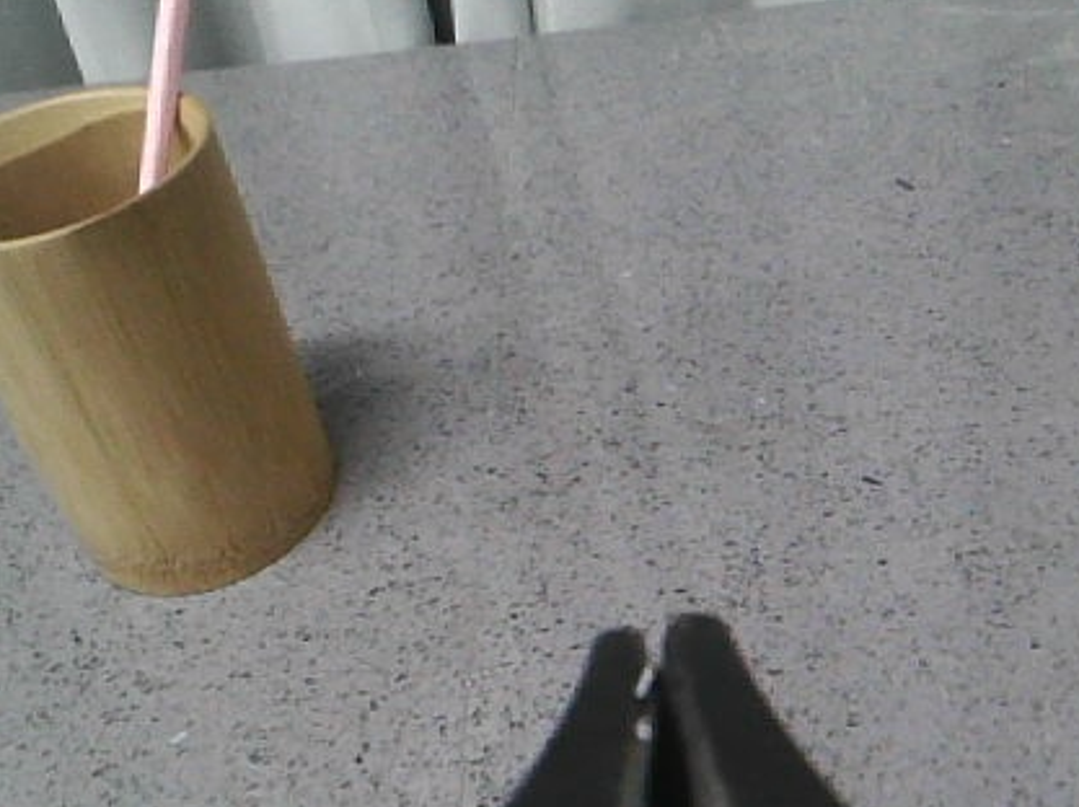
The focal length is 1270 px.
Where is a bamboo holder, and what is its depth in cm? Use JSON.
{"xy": [122, 322], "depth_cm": 32.0}
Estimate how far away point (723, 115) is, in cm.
58.5
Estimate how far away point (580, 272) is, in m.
0.499
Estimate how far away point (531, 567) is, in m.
0.380
